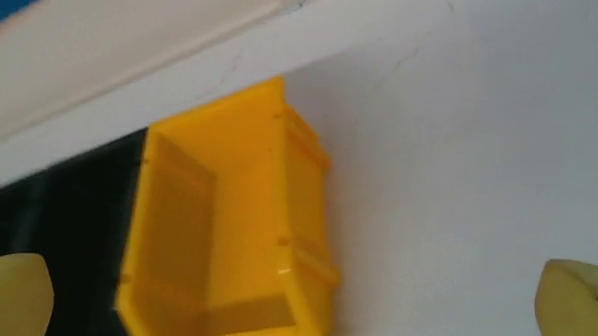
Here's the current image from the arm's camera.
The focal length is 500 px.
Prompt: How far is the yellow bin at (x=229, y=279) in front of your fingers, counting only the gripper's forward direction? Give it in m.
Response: 0.199 m more.

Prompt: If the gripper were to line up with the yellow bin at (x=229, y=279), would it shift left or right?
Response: Going by the photo, left.

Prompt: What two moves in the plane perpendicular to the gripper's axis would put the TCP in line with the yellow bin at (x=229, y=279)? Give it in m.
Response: It's 0.048 m to the left and 0.208 m down in the gripper's frame.

